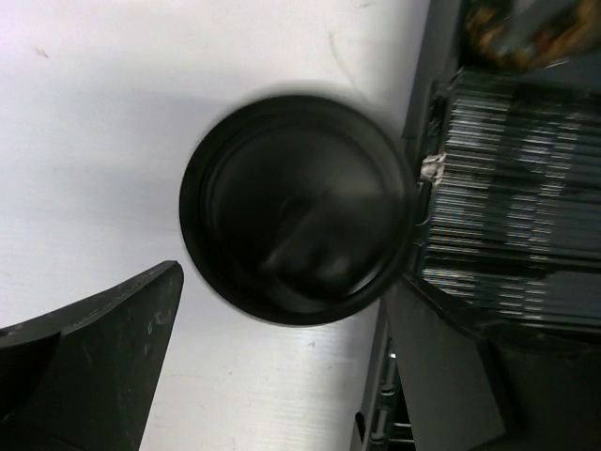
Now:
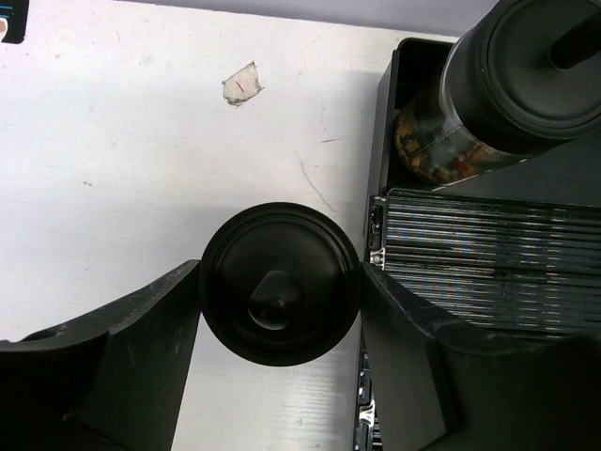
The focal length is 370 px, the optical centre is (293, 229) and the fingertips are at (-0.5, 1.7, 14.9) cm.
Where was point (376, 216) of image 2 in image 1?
[435, 111]
